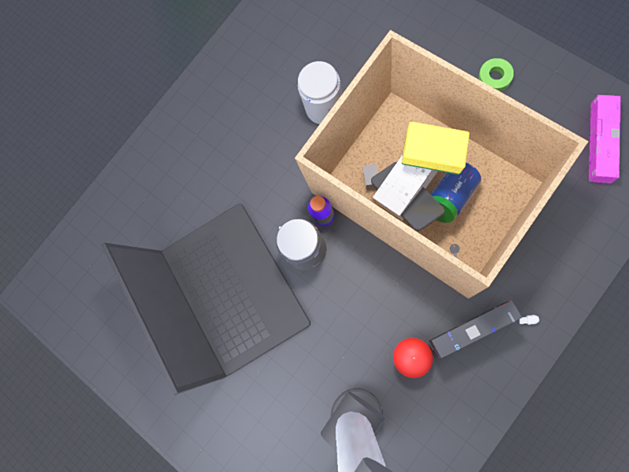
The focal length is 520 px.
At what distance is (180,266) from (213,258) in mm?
76

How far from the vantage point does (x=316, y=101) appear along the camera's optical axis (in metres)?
1.07

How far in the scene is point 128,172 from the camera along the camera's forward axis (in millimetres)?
1227

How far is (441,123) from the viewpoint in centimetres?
114.4

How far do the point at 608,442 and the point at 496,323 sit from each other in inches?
40.38

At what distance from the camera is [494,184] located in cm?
110.0

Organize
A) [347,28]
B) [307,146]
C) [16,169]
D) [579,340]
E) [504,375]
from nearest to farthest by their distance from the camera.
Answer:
[307,146] → [504,375] → [347,28] → [579,340] → [16,169]

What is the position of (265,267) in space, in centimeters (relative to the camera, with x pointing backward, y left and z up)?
(-112.2, 10.6, -6.8)

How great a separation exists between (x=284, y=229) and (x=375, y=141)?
307 millimetres

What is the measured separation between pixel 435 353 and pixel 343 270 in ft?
0.82

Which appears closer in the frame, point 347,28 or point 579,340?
point 347,28

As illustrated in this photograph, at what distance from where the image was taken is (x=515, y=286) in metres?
1.05

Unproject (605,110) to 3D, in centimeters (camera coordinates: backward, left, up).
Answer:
(-106.4, -59.4, 25.6)

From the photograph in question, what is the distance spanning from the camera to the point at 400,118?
115.9 cm

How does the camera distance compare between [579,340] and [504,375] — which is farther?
[579,340]

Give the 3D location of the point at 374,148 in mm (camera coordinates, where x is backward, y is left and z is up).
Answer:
(-1153, -133, 194)

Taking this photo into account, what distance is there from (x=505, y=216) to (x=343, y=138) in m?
0.38

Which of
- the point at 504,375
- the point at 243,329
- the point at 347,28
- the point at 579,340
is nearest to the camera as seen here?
the point at 504,375

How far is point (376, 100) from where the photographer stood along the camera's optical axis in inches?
43.91

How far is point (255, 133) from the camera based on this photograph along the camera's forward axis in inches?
47.37

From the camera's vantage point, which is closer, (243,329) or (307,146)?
(307,146)

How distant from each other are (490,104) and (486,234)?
0.27 metres

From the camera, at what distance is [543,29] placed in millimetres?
1953
